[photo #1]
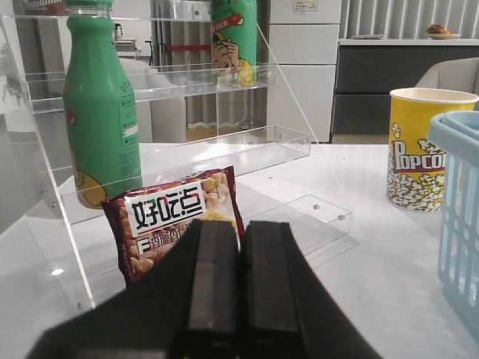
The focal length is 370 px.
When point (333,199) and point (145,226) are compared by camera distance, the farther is point (333,199).
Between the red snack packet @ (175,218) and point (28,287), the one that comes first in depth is the red snack packet @ (175,218).
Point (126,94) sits 35 centimetres from the camera.
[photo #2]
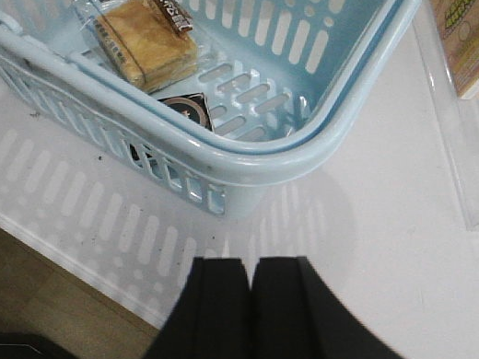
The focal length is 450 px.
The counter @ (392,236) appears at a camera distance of 41 centimetres.
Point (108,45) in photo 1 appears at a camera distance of 34 centimetres.
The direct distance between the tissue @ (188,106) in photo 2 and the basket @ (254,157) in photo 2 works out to 20 centimetres.
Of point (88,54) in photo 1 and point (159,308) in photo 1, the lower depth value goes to point (159,308) in photo 1.
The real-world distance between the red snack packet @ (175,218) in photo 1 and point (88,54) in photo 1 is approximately 17 centimetres.
